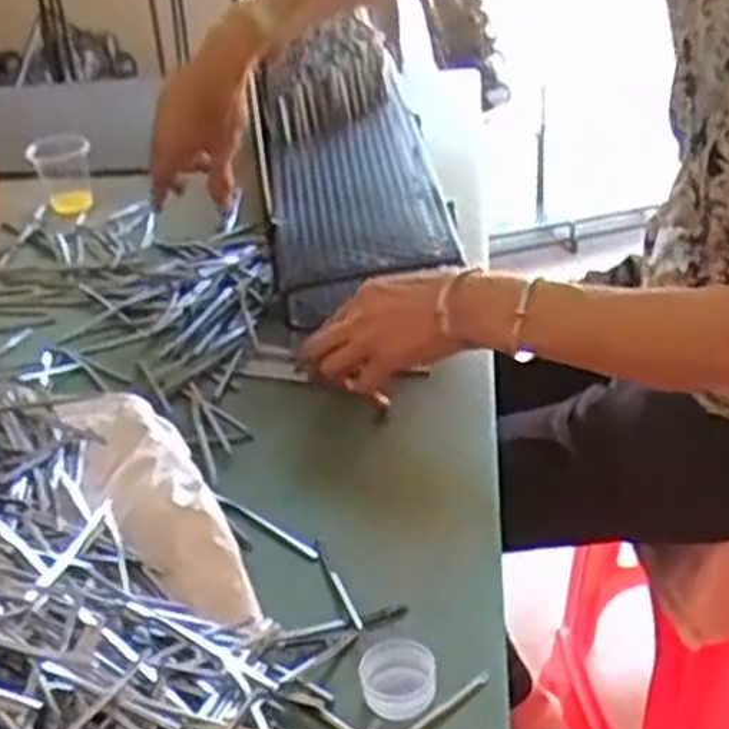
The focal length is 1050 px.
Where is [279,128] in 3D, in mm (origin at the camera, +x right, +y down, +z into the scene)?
(-82, -230, 1048)

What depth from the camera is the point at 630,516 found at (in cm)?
84.2

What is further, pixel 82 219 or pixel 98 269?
pixel 82 219

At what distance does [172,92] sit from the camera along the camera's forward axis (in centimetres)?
100.5

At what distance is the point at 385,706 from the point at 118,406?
335 mm

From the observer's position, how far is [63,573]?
609mm

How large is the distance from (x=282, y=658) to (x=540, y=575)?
0.785m

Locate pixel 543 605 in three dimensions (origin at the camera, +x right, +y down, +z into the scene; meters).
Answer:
(0.231, 0.311, 1.325)

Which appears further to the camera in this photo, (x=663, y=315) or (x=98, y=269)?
(x=98, y=269)

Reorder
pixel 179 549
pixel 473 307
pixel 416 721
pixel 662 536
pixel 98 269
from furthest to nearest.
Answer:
pixel 98 269
pixel 662 536
pixel 473 307
pixel 179 549
pixel 416 721

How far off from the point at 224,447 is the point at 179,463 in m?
0.098

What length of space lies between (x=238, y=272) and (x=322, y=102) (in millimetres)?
222

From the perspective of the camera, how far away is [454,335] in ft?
2.373

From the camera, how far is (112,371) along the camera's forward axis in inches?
33.97

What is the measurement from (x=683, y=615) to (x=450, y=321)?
1.136ft

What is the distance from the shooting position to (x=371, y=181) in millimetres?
1096

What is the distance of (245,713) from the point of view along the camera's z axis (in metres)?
0.527

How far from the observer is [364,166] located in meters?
1.097

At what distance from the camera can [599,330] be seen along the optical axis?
0.661 m

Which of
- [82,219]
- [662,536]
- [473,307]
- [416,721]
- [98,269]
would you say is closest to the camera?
[416,721]

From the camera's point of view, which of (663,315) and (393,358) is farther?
(393,358)

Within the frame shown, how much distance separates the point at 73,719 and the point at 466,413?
0.395m

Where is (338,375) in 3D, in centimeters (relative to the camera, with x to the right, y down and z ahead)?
(-1.9, 0.9, 77.8)
